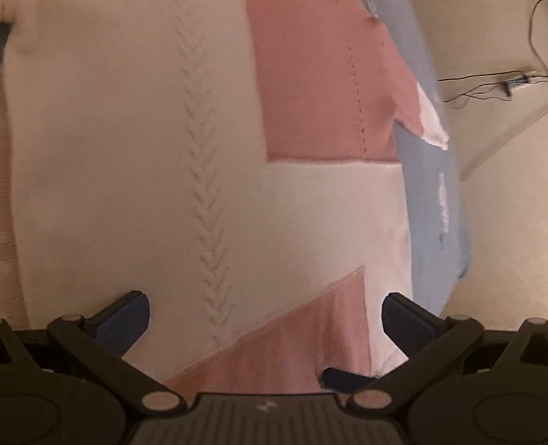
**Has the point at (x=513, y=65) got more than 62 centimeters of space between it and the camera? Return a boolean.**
true

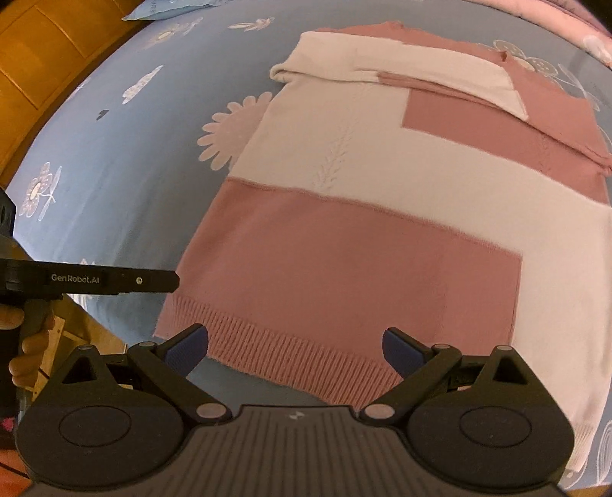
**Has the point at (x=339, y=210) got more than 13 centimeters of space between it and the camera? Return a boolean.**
true

